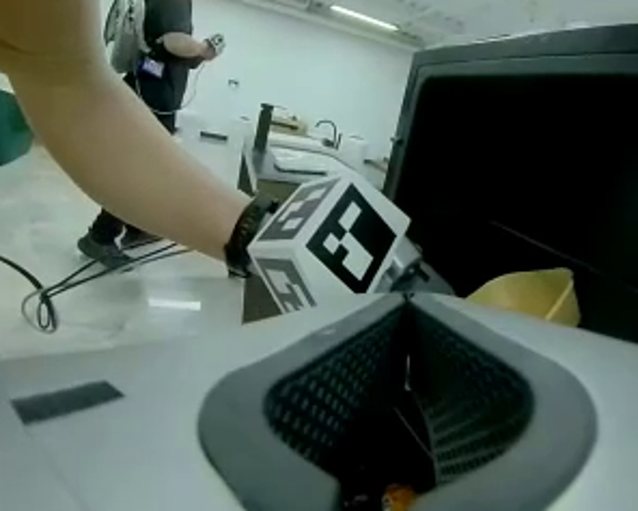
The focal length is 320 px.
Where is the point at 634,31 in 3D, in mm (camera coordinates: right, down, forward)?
(178, -116, 97)

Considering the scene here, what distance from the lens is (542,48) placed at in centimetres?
16.3

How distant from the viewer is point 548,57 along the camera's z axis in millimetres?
160

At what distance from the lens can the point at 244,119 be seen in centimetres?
482.6

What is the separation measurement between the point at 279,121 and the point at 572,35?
5052 millimetres

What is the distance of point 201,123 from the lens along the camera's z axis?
190.24 inches

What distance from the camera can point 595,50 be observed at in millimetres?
125

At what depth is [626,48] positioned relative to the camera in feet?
0.347

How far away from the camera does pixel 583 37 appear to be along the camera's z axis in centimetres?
13.1

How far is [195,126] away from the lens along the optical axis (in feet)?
15.791

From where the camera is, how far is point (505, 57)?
0.199 meters

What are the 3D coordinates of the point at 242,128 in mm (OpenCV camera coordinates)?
(-1250, -1866, 4874)

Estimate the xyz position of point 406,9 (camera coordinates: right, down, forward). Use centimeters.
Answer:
(108.8, -342.5, 359.0)
